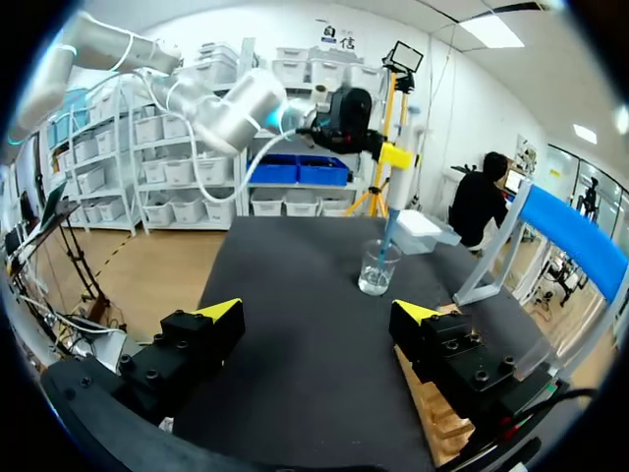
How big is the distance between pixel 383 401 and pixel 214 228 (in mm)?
1990

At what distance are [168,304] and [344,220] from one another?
130.4cm

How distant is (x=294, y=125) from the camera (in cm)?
35.3

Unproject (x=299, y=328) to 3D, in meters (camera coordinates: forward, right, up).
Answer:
(0.284, -0.029, -0.147)

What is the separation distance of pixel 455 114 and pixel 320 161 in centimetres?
201.0

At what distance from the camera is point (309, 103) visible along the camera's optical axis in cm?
34.3

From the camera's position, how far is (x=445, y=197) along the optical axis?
2502mm

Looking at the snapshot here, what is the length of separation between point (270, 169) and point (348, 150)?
4.592 feet

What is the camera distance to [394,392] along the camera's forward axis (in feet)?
0.634

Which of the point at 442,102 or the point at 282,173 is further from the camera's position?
the point at 442,102

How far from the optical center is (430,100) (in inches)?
74.38

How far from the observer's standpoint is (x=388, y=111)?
55.07 inches

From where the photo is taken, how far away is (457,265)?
0.450m

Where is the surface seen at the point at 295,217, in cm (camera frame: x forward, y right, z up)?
(60.9, -6.9, 3.6)

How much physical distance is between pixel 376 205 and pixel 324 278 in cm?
157.7

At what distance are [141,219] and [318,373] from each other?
107.54 inches

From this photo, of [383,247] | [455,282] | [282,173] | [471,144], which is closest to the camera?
[383,247]

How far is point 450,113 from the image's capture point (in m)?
2.017

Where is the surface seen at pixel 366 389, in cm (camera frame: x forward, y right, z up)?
(20.0, 6.0, -20.2)

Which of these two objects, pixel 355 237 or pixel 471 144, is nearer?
pixel 355 237

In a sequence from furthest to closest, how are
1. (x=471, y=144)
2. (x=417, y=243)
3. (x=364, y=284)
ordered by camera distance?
(x=471, y=144) > (x=417, y=243) > (x=364, y=284)

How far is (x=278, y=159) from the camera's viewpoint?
6.571 feet

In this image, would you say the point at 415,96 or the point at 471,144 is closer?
the point at 415,96
